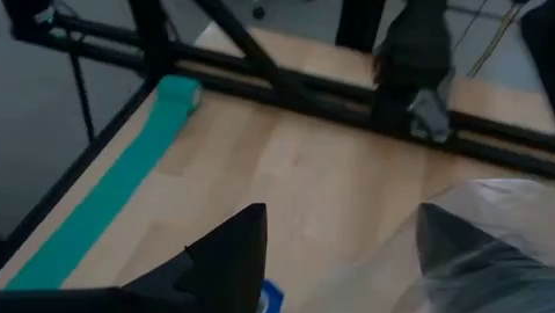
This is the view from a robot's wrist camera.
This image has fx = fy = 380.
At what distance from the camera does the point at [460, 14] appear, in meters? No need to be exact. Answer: 2.18
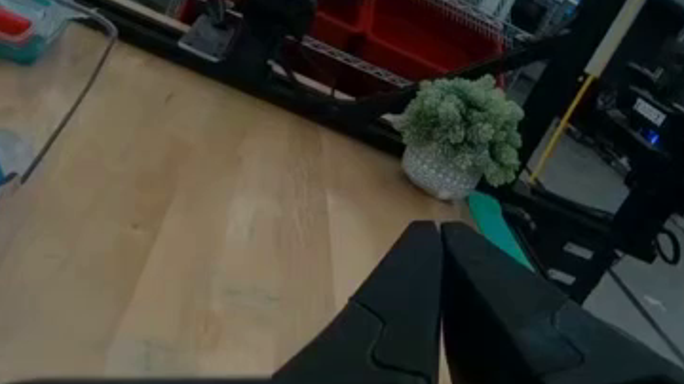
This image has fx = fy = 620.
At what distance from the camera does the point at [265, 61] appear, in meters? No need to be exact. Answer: 0.74
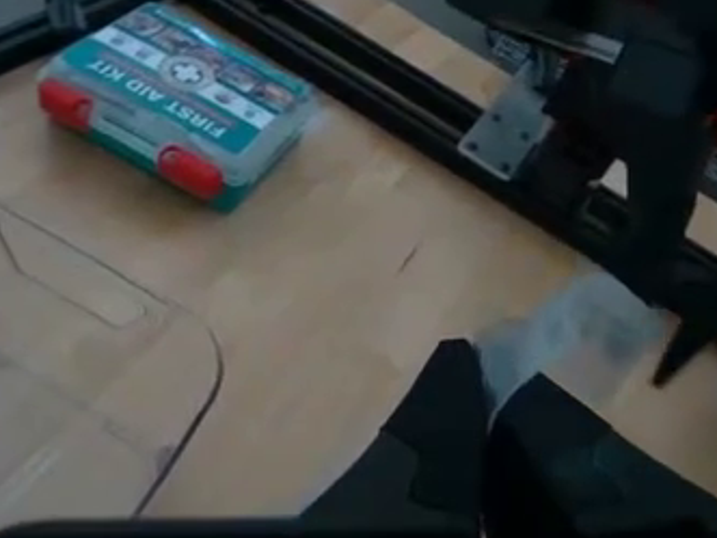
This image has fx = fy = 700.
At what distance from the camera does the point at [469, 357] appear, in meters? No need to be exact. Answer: 0.10
